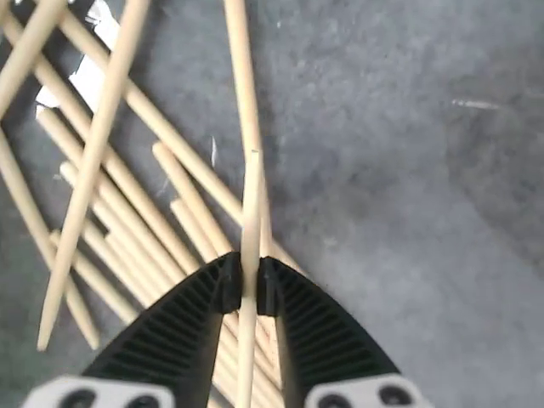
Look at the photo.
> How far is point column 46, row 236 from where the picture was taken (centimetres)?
approx. 15.1 centimetres
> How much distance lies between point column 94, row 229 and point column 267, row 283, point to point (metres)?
approx. 0.078 metres
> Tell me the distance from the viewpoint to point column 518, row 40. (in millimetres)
approx. 122 millimetres
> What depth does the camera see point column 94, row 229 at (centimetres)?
approx. 15.0 centimetres
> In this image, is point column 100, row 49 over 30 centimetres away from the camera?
no
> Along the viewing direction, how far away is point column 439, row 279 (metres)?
approx. 0.162 metres
